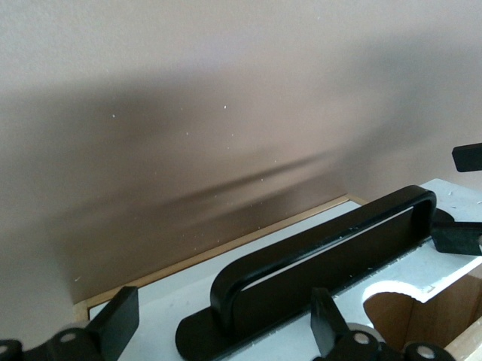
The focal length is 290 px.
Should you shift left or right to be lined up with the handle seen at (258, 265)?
right
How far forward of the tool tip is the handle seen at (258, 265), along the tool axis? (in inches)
0.4
